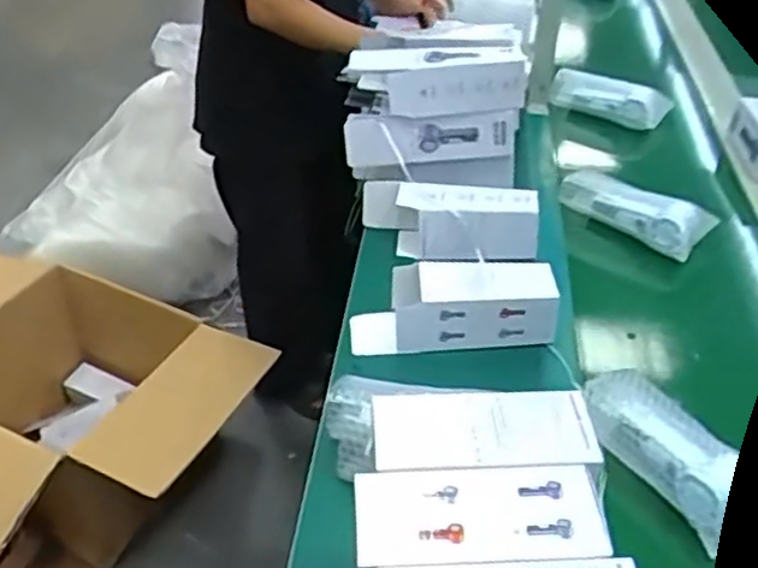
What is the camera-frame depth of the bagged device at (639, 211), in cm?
115.7
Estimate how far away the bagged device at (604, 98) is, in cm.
145.2
